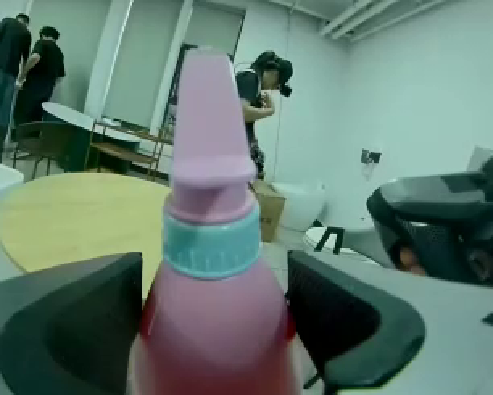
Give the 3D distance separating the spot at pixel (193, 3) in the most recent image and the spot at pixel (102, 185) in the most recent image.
Approximately 2.98 meters.
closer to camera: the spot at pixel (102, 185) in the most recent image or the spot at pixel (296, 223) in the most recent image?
The spot at pixel (102, 185) in the most recent image.
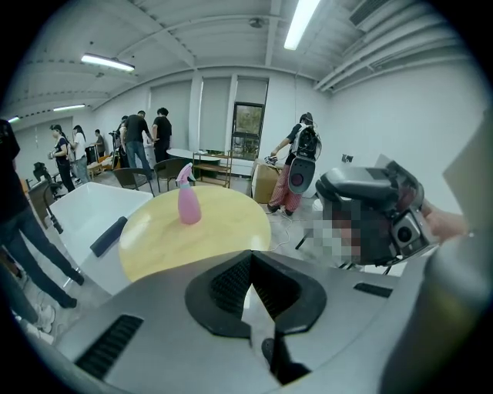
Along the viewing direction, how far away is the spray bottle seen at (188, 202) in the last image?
Approximately 0.35 meters.
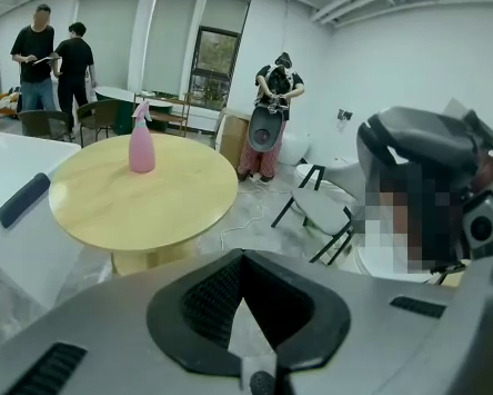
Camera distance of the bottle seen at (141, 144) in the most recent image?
Approximately 0.38 meters.
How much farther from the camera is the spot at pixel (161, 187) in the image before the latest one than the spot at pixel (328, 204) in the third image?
0.84 meters.
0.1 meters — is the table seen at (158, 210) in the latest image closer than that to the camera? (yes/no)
No.
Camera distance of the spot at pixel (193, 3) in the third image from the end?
Approximately 2.40 meters.
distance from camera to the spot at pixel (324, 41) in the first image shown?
Approximately 2.66 meters.
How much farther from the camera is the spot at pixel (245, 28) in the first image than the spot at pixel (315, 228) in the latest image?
0.99 meters.
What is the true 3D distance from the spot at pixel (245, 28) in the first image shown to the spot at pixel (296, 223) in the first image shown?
Approximately 2.38 meters.
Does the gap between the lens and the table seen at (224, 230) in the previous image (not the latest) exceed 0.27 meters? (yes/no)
Yes.
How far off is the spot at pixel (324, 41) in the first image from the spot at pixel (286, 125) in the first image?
Approximately 1.22 meters.
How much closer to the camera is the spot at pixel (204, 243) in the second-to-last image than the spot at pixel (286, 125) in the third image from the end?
2.60 meters.
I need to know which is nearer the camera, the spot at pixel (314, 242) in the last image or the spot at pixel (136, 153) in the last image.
The spot at pixel (136, 153) in the last image.
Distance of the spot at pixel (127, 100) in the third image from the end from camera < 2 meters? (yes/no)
No.
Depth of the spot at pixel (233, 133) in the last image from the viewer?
Approximately 1.75 meters.
